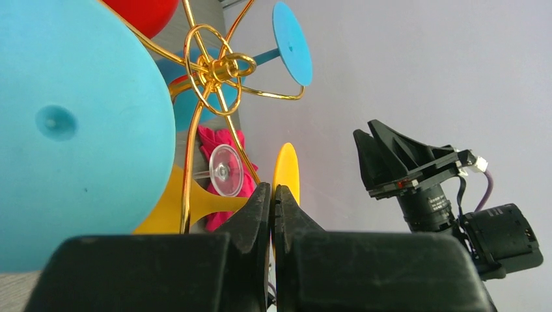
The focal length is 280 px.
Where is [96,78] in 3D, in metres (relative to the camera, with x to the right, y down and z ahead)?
(-0.053, -0.024, 0.083)

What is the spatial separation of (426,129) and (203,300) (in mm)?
723

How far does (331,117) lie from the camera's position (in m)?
0.744

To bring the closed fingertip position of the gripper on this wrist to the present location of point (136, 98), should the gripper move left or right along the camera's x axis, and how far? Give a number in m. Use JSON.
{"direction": "left", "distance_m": 0.044}

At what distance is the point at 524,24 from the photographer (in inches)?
22.36

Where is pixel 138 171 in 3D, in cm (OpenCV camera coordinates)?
(-4.5, 0.4, 9.1)

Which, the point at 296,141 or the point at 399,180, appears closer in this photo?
the point at 399,180

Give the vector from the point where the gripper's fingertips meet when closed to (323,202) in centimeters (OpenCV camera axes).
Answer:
(13.3, 10.4, 61.6)

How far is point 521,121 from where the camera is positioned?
57.7 cm

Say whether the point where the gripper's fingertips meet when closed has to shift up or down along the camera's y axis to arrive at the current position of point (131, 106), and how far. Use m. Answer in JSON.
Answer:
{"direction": "up", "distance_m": 0.034}

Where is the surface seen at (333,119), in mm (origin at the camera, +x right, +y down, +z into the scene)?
(152, -100, 742)

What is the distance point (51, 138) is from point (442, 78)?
0.731 m

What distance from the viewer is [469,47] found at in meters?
0.608

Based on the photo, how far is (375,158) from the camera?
0.379 m

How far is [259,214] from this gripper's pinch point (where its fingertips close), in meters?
0.049

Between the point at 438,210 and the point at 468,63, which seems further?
the point at 468,63

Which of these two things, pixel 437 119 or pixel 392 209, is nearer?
pixel 437 119

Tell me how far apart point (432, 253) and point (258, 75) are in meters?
0.834

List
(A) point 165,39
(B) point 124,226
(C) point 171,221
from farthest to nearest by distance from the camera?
(A) point 165,39
(C) point 171,221
(B) point 124,226

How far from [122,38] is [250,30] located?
80.0cm

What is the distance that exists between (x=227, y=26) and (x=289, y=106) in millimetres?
321

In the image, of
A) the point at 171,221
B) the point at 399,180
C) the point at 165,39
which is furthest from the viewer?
the point at 165,39

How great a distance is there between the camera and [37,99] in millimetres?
70

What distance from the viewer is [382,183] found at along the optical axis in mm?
364

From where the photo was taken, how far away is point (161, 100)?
101 mm

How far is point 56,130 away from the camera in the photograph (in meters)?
0.074

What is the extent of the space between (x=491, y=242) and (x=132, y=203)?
388 millimetres
